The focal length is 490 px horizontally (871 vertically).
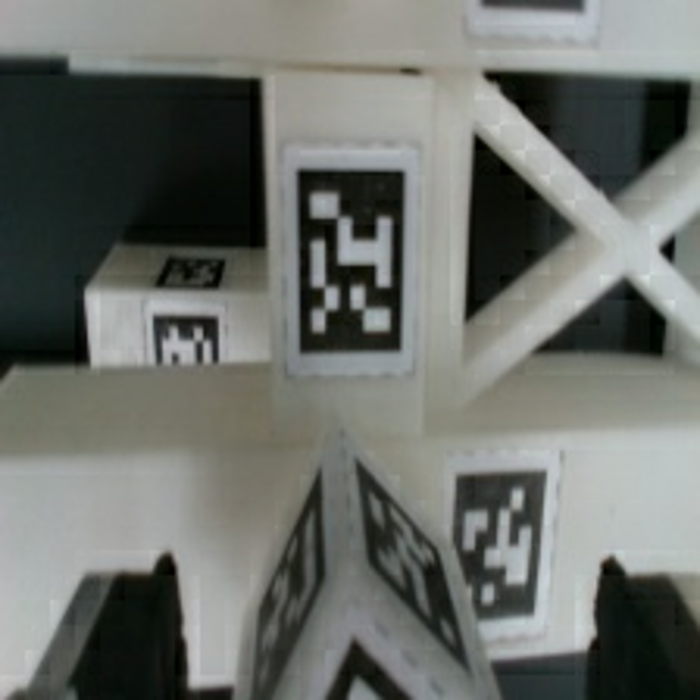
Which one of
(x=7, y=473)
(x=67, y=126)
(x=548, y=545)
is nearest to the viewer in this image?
(x=7, y=473)

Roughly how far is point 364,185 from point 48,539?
0.072 metres

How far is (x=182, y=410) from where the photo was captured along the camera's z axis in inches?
4.18

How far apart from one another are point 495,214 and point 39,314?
0.177 m

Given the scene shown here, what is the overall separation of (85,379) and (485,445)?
91mm

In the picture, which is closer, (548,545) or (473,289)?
(548,545)

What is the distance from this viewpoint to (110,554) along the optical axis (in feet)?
0.320

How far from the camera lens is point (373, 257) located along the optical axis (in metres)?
0.096

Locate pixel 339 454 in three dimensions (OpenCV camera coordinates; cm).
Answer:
(-0.3, 1.1, 8.8)

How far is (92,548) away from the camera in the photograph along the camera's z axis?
9.7cm

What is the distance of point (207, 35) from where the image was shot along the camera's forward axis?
0.085 m

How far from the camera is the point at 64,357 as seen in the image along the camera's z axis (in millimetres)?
190

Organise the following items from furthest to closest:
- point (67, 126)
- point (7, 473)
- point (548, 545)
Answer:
point (67, 126)
point (548, 545)
point (7, 473)

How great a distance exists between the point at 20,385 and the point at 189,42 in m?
0.063

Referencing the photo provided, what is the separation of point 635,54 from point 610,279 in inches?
1.15

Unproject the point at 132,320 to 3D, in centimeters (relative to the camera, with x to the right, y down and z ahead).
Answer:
(-7.4, -0.5, 16.5)

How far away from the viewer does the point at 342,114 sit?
9.1 cm

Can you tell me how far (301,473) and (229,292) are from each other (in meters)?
0.080

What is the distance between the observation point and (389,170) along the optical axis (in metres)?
0.094

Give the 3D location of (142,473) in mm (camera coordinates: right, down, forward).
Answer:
(-41, 14, 96)

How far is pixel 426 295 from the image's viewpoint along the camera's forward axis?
0.106 meters

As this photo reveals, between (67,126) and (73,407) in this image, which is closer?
(73,407)
